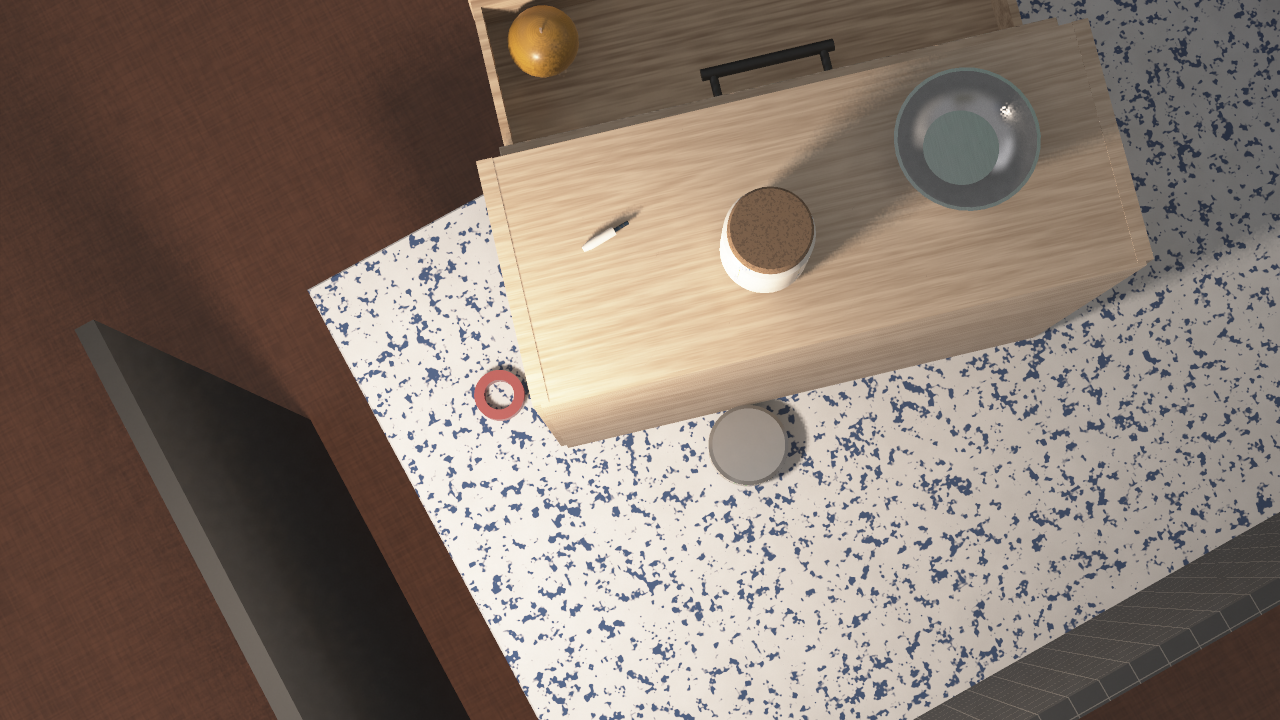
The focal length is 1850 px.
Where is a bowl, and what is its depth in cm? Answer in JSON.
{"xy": [967, 139], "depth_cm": 154.7}
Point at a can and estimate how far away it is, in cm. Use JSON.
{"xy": [748, 445], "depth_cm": 195.2}
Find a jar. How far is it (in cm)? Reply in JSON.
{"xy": [767, 239], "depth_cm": 144.6}
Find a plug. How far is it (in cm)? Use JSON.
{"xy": [603, 237], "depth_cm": 153.7}
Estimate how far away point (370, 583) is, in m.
2.527
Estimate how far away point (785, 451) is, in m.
1.952
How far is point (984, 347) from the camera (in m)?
1.974
